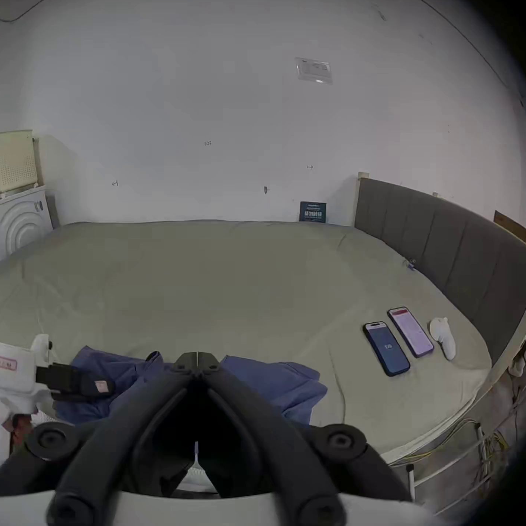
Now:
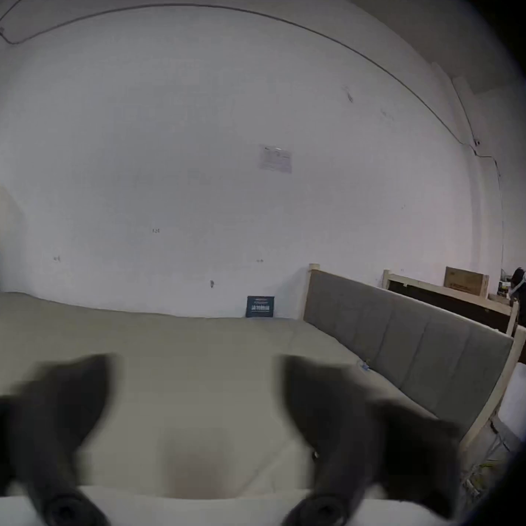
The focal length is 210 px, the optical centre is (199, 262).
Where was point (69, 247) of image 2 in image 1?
[125, 171]
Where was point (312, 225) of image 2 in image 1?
[358, 135]
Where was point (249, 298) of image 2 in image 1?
[302, 204]
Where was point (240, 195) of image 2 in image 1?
[284, 105]
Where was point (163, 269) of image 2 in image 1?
[217, 178]
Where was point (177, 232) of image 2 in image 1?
[228, 142]
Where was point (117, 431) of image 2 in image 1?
[187, 299]
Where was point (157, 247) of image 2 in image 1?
[210, 157]
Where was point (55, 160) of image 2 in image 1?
[96, 98]
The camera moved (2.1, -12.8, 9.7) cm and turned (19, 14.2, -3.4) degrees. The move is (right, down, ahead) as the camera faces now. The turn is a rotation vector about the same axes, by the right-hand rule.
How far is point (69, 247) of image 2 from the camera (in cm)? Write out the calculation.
Same point in image 1: (125, 171)
Lens distortion: too large to triangulate
Depth by eye ≈ 111.5 cm
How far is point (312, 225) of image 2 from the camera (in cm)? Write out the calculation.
Same point in image 1: (358, 135)
Lens distortion: too large to triangulate
Depth by eye ≈ 119.9 cm
